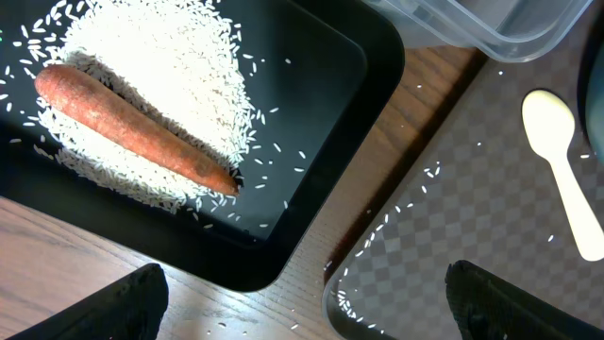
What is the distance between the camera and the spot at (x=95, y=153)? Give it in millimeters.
204

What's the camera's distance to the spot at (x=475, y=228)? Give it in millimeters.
245

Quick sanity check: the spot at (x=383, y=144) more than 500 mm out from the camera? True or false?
False

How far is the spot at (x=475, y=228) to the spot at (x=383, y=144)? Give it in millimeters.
106

